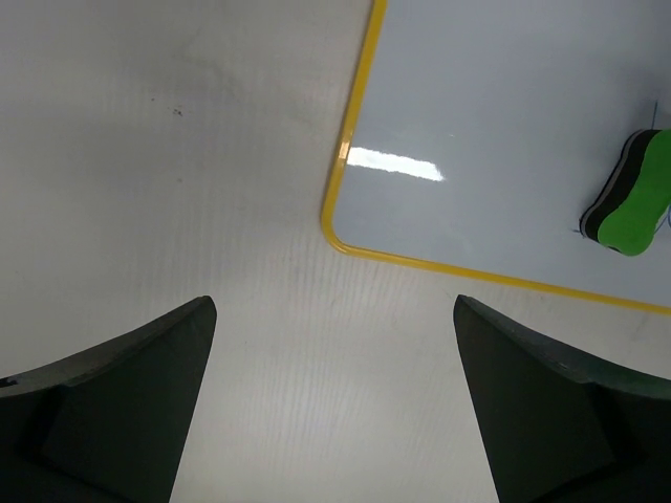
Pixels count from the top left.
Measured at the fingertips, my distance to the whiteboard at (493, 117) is 148 mm.
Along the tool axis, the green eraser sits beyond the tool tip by 87 mm.
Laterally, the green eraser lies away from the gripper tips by 168 mm to the right.
